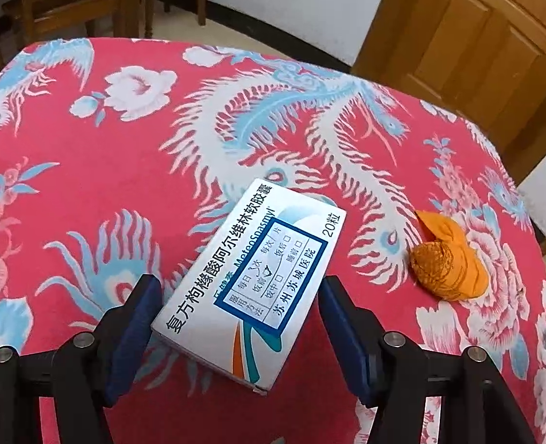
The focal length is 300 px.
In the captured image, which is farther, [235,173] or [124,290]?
[235,173]

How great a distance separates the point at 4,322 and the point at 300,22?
1.607 metres

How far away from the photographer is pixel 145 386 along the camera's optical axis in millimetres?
102

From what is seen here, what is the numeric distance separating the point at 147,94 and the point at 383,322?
0.218 metres

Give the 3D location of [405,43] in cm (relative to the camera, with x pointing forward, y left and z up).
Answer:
(119.5, -69.1, 87.1)

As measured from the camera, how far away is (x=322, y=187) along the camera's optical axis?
187 millimetres

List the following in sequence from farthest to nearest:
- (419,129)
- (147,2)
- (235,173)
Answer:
1. (147,2)
2. (419,129)
3. (235,173)

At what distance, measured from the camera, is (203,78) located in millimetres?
220

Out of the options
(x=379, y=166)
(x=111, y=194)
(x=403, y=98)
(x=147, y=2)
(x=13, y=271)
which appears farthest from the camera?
(x=147, y=2)

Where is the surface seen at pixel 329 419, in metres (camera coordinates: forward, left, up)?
(0.114, -0.028, -0.090)

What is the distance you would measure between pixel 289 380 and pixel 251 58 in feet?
0.880

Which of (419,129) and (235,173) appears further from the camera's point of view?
(419,129)

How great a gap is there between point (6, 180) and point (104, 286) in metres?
0.100

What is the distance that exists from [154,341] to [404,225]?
0.541 ft

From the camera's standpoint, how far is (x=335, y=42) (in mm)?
1245

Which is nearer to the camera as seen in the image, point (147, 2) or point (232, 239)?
point (232, 239)

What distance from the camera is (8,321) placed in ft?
0.304

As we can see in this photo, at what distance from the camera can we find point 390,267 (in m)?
0.167

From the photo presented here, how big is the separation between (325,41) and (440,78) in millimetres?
616

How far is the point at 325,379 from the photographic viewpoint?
0.124 meters

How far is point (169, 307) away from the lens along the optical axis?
111 millimetres

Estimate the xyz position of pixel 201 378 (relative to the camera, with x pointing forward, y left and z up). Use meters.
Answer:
(0.111, 0.028, -0.066)

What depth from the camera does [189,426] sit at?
9.8 cm
